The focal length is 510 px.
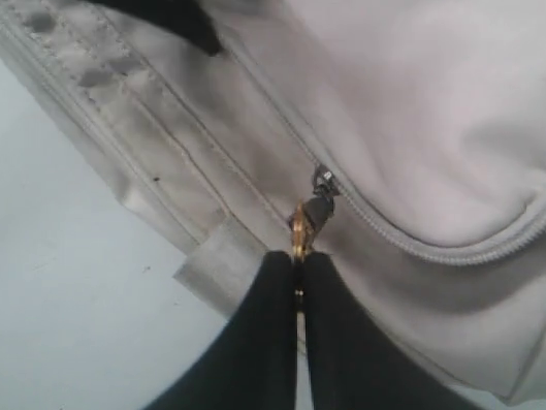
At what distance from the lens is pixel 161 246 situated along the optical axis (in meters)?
0.325

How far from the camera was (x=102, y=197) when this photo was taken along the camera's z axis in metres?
0.324

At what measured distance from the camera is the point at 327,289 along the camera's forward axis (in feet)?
0.327

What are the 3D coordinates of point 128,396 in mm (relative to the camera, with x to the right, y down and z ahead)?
(-92, 121, 337)

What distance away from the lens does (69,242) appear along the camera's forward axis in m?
0.329

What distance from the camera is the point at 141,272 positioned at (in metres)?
0.327

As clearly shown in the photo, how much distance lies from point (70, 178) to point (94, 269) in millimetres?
59

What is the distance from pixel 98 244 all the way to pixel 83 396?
9.7cm

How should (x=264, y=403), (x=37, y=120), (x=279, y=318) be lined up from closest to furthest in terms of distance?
(x=264, y=403) → (x=279, y=318) → (x=37, y=120)

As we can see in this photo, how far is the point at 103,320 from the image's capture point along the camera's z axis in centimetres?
33.2

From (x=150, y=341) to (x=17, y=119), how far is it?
163 millimetres

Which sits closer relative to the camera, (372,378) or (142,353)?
(372,378)

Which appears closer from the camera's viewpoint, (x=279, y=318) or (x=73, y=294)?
(x=279, y=318)

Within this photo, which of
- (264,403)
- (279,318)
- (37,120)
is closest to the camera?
(264,403)

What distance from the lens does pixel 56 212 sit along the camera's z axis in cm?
32.8

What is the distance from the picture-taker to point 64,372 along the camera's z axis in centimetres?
33.5

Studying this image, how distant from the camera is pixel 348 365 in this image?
7.9cm

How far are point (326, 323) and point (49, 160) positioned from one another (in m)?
0.282

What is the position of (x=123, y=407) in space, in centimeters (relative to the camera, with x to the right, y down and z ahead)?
(-9.5, 12.8, 33.7)

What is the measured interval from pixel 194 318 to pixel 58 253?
0.095 m

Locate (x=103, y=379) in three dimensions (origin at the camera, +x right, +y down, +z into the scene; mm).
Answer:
(-107, 110, 336)

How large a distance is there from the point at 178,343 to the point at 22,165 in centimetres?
14.9

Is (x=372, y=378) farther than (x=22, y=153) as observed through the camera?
No
